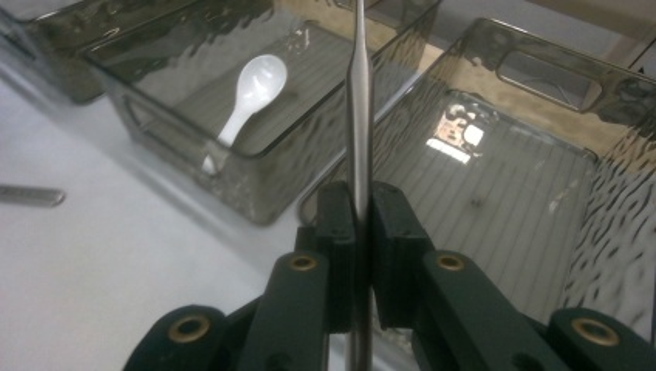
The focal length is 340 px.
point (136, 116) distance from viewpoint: 23 centimeters.
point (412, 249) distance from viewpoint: 7 centimeters.
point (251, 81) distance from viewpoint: 30 centimeters.
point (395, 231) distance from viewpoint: 8 centimeters.
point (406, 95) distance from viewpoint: 22 centimeters.
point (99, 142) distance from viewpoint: 27 centimeters.
